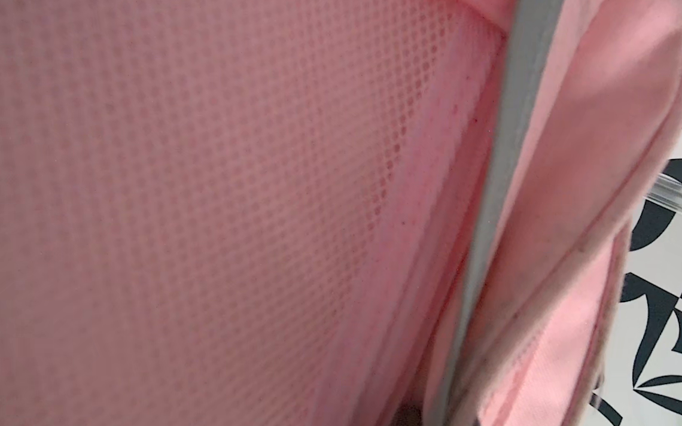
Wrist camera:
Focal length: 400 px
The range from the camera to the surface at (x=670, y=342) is 56 cm.
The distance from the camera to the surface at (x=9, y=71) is 6 cm.
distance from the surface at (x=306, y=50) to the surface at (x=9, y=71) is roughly 4 cm
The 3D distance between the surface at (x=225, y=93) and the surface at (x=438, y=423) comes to 6 cm.
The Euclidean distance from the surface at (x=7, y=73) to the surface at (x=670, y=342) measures 79 cm.
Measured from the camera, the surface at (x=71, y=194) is 7 cm away.
